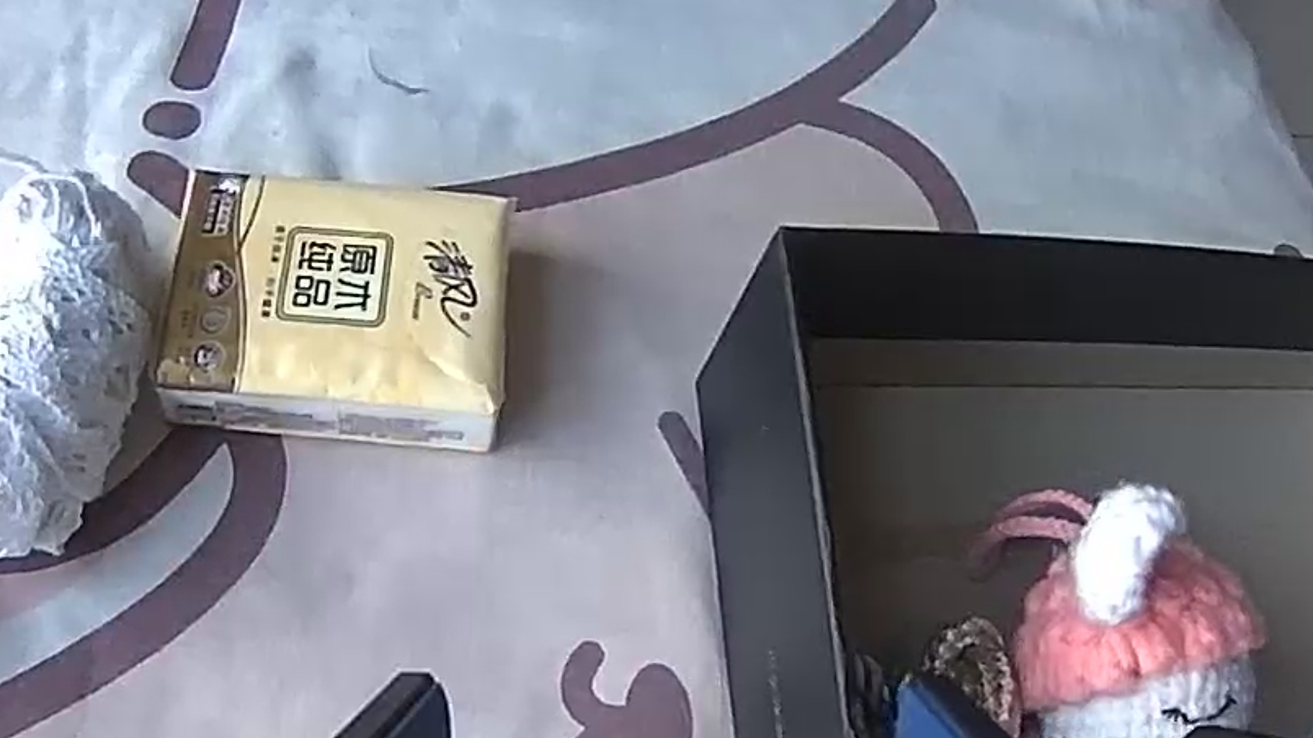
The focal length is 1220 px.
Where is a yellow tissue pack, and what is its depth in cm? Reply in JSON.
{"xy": [319, 307], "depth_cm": 24.6}
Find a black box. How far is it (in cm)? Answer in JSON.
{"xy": [890, 387], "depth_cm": 29.3}
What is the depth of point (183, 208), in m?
0.250
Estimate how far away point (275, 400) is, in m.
0.242
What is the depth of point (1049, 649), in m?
0.227
